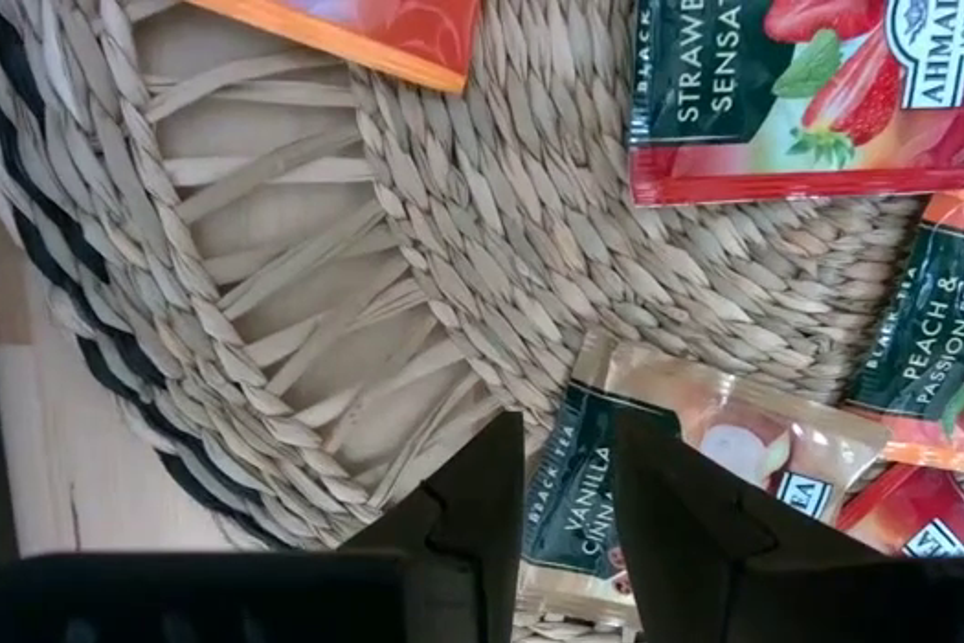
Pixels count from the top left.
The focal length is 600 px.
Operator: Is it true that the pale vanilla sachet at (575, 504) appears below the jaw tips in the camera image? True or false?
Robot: true
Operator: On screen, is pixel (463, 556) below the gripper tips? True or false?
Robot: true
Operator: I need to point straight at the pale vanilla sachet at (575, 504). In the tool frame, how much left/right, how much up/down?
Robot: 3mm right, 23mm down
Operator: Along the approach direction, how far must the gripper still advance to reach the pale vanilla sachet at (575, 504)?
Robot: approx. 13mm
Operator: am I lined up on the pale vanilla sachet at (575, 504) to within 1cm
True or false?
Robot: false
